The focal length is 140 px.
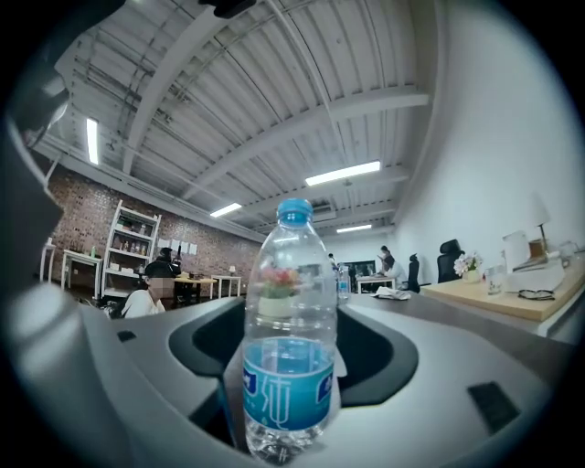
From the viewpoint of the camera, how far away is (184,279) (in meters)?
1.852

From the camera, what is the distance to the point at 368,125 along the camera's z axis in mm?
1737

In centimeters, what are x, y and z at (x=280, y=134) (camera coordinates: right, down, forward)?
(-17.0, -140.5, 173.5)

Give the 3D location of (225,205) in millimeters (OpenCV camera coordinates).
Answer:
(-2173, -896, 4197)

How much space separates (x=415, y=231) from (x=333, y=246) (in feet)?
10.679

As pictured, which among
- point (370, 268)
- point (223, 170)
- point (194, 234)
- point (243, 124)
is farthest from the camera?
point (370, 268)

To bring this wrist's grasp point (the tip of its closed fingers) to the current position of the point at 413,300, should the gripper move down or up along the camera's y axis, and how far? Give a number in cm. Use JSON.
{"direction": "down", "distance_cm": 28.7}

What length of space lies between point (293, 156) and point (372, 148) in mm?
1533

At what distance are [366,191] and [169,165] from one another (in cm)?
507.7

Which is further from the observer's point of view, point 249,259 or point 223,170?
point 249,259

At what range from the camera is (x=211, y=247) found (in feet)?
14.572

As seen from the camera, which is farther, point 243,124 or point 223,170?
point 223,170

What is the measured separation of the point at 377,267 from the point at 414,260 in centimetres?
232.0

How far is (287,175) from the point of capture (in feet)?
10.045

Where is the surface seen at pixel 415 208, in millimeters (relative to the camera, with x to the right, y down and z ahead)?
(2910, -562, 2594)

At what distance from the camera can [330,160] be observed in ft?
8.364

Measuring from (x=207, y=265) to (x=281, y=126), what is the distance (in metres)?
4.541

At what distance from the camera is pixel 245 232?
5616 millimetres

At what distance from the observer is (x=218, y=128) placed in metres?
1.789

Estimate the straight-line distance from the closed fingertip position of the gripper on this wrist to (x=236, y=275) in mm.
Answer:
5755

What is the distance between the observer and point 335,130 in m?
1.484

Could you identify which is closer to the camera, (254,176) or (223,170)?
(223,170)

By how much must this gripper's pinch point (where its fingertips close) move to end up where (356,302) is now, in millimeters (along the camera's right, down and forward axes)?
(357, 328, 564)

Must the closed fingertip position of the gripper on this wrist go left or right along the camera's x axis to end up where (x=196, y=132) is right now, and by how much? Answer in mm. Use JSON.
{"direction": "left", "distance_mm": 1621}

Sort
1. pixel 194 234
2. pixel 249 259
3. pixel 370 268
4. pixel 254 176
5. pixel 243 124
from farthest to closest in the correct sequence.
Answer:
pixel 249 259 → pixel 370 268 → pixel 194 234 → pixel 254 176 → pixel 243 124

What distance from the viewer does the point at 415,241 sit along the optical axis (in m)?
2.797

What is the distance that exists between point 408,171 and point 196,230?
605.0cm
